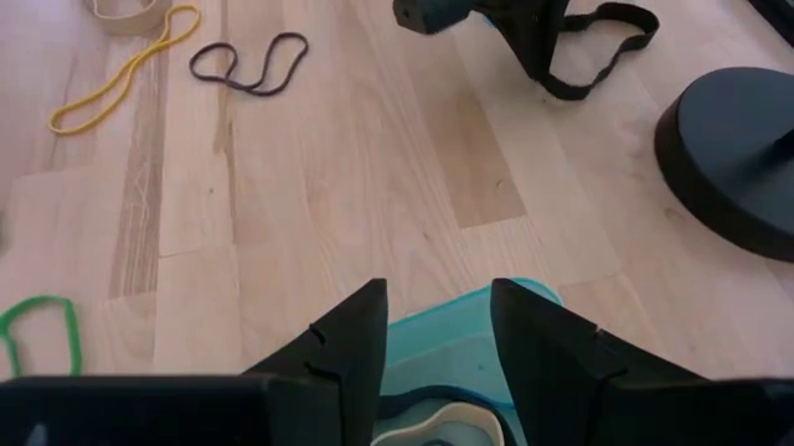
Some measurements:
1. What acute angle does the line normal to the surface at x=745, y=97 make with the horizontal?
89 deg
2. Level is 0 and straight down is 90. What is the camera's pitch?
62 deg
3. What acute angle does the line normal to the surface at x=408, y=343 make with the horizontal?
90 deg
